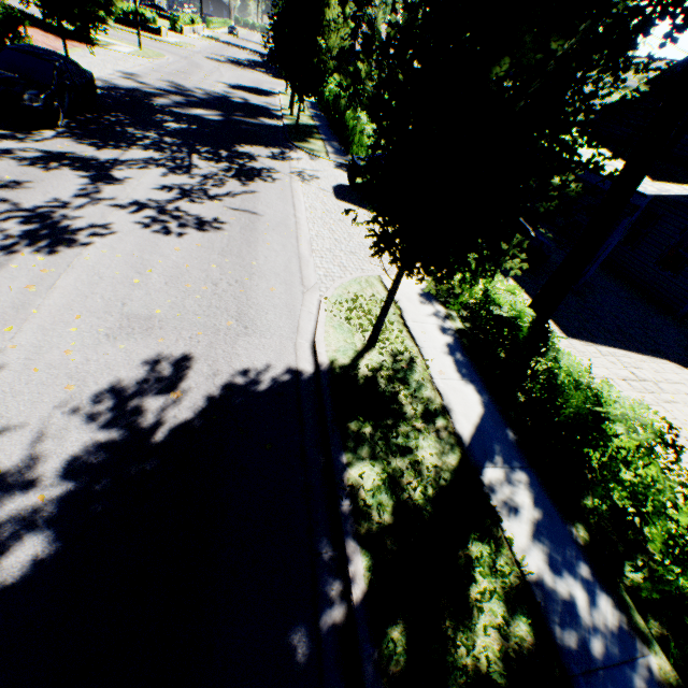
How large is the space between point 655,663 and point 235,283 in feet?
26.6

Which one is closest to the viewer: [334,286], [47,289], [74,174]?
[47,289]

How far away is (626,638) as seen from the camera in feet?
12.6

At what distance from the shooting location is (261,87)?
29.1 meters

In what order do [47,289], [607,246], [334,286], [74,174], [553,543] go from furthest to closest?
[607,246] → [74,174] → [334,286] → [47,289] → [553,543]

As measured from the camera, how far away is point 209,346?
224 inches

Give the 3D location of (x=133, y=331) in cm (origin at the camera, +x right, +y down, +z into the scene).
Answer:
(-337, -20, 552)

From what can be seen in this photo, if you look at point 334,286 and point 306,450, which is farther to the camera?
point 334,286

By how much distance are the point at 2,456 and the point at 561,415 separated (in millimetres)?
7126

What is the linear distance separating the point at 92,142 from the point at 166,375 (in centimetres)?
1051

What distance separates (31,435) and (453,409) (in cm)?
579

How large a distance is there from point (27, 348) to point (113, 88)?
1821cm

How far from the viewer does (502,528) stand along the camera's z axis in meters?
4.47

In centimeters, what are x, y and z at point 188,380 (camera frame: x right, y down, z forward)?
(-230, 53, 509)

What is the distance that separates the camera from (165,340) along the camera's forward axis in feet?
18.2

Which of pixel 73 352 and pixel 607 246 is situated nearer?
pixel 73 352

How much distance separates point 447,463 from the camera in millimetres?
5000

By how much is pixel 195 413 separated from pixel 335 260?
5.57 meters

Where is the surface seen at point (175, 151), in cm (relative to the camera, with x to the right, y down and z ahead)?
(-597, -685, 1221)

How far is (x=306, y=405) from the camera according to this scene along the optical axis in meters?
5.30

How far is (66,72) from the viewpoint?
37.6ft

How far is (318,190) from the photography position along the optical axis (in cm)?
1270

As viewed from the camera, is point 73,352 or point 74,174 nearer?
point 73,352
